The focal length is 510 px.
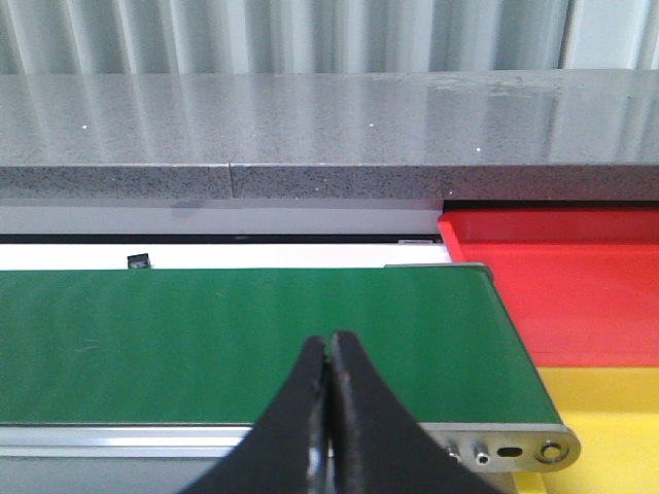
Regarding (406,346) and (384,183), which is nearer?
(406,346)

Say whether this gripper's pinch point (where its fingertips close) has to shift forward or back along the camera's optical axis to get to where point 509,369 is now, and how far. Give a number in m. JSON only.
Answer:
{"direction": "forward", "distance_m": 0.159}

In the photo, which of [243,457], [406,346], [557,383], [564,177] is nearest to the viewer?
[243,457]

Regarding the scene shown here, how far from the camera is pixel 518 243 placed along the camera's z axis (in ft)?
1.777

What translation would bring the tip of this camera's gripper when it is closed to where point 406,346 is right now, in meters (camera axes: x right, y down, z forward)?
(0.044, 0.033, 0.180)

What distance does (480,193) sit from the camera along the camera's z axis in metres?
0.515

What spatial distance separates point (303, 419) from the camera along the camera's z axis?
0.257ft

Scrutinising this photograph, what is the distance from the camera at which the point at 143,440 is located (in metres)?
0.249

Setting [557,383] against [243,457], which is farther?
[557,383]

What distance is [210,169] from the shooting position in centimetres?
51.9

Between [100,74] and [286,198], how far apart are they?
0.672 m

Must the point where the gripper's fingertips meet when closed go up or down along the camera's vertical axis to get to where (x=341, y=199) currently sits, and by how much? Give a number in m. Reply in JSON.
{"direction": "up", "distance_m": 0.069}

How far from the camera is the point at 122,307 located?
339 mm

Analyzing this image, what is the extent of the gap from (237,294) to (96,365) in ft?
0.319

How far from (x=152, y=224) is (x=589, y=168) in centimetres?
46.1

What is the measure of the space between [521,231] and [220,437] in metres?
0.400

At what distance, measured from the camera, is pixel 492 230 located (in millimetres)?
539

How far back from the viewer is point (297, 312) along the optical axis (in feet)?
1.081

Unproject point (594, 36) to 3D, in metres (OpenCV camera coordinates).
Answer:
(0.471, -0.348, 0.896)

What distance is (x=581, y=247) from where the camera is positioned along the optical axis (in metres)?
0.532

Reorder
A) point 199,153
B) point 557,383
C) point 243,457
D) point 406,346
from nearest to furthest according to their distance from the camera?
point 243,457, point 406,346, point 557,383, point 199,153

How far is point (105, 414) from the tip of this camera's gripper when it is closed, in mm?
188

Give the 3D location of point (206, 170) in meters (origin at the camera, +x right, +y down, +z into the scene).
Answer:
(-0.122, -0.066, 0.520)

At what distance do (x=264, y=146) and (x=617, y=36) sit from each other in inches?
27.92

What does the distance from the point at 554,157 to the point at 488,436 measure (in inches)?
13.84

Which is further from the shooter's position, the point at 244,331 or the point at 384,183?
the point at 384,183

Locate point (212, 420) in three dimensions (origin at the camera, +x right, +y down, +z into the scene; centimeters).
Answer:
(-5.6, 9.1, 25.1)
